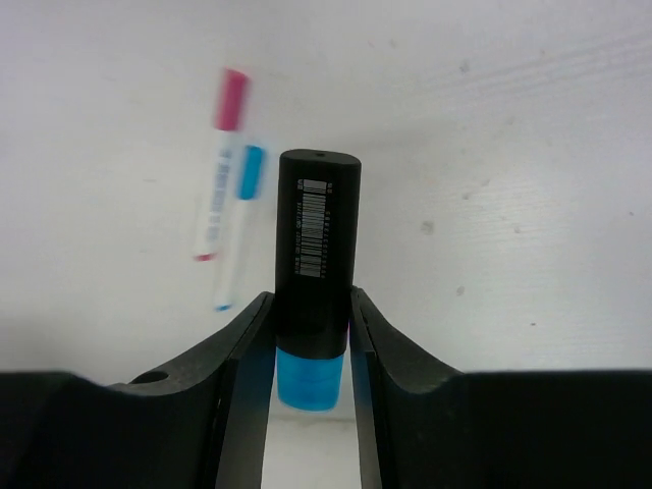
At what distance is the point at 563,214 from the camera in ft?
0.677

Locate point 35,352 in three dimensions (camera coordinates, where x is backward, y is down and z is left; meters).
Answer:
(-0.399, 0.106, 0.294)

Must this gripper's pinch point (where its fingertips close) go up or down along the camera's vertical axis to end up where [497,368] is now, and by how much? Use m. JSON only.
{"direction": "down", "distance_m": 0.060}

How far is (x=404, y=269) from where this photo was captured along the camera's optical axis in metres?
0.246

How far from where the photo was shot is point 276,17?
19.7 centimetres

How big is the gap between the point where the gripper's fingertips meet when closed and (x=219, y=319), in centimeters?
18.1

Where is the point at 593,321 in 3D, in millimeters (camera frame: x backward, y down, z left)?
(-230, 43, -153)

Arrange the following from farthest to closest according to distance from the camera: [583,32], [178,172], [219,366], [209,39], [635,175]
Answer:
[178,172]
[209,39]
[635,175]
[583,32]
[219,366]

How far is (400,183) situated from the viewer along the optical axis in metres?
0.221

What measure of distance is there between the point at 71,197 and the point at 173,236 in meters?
0.083

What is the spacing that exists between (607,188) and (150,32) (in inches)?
9.87

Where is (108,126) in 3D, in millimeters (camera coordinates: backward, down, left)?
(-252, -76, 139)

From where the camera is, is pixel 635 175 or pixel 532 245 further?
pixel 532 245

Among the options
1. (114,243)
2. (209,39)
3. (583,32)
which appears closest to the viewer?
(583,32)

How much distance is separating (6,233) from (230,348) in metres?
0.336

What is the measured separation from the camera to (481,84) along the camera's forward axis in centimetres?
18.8

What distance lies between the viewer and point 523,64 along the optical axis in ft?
0.591

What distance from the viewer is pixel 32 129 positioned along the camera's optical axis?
0.268 meters

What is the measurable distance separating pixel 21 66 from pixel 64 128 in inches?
1.61

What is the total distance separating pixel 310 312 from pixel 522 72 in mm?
147

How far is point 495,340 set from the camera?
0.253m

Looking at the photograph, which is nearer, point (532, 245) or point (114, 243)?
point (532, 245)

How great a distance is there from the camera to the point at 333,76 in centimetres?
20.4

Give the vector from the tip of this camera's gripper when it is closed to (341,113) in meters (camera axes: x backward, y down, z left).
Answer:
(-0.062, -0.090, -0.012)

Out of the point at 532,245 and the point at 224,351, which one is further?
the point at 532,245

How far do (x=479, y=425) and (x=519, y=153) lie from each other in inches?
7.71

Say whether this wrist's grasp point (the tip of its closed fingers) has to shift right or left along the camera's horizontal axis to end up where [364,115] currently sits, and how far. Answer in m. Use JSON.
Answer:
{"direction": "right", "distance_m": 0.024}
